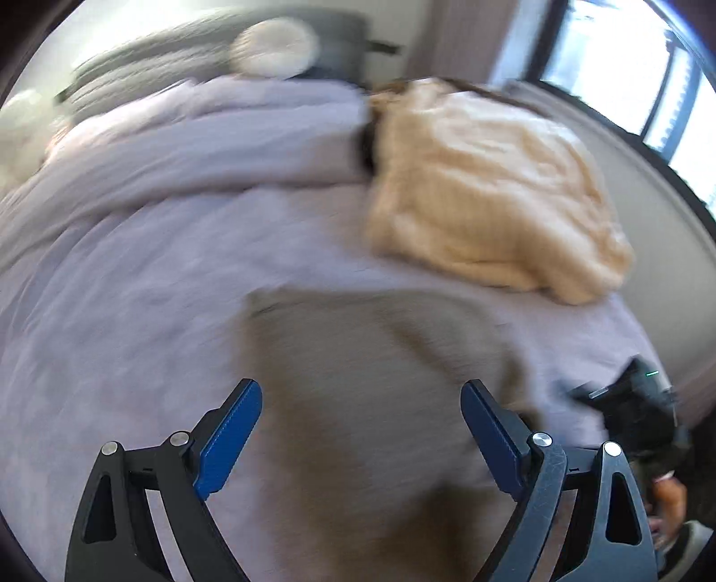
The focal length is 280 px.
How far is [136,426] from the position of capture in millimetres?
169

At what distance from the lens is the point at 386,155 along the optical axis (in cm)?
35.8

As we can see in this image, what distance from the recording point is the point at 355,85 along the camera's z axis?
108.8cm

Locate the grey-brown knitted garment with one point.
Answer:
(372, 372)

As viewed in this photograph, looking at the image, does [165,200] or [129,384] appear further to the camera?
[165,200]

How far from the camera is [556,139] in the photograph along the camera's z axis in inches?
13.32

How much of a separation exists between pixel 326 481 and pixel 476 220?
324 millimetres

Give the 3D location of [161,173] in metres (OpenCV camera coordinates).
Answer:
(-0.358, -0.239, 0.362)

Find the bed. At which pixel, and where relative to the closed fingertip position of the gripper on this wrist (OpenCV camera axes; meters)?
[134, 291], offset (-0.270, -0.051, 0.121)

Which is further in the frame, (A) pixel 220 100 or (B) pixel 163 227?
(A) pixel 220 100

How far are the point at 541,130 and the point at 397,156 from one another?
29.3 centimetres

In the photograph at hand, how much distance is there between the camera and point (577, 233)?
0.303 metres

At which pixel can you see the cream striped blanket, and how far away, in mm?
(488, 193), 295 mm

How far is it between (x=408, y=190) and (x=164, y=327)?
0.333 meters

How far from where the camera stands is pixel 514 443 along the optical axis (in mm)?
68

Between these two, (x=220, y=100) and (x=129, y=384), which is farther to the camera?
(x=220, y=100)

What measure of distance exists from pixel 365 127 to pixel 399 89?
0.353ft

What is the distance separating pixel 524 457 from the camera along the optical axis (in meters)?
0.062

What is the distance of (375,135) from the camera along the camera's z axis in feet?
1.334

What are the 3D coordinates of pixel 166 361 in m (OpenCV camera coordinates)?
(-0.185, 0.054, 0.215)
